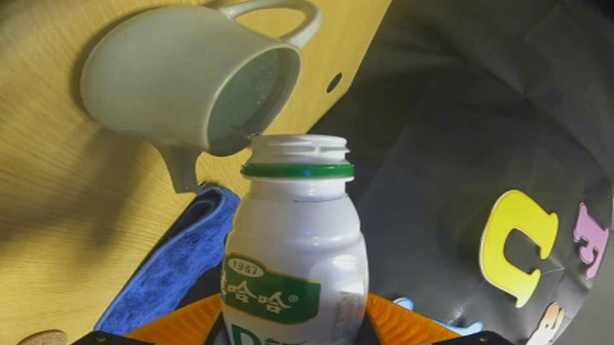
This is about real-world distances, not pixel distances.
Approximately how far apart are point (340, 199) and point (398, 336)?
71 millimetres

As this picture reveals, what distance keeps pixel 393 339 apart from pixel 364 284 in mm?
31

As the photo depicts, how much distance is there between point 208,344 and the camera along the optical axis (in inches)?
2.90

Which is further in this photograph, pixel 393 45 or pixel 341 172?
pixel 393 45

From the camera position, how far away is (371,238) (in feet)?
1.458

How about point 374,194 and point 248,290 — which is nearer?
point 248,290

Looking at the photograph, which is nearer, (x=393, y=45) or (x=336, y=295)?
(x=336, y=295)

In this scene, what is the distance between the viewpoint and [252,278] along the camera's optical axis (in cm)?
8.1

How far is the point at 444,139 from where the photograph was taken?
546 millimetres

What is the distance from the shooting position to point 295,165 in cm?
8.5

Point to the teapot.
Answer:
(188, 82)

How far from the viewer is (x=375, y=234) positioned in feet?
1.473

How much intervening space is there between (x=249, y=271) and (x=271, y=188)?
3.3cm

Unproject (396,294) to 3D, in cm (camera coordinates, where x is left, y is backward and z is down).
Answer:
(-17.2, -39.7, 24.0)

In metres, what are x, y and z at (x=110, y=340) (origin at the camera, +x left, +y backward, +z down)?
(0.071, -0.051, 0.067)

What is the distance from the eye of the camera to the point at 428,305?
1.304ft

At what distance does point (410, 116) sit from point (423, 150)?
9.4 centimetres

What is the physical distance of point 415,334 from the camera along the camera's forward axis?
0.080 metres
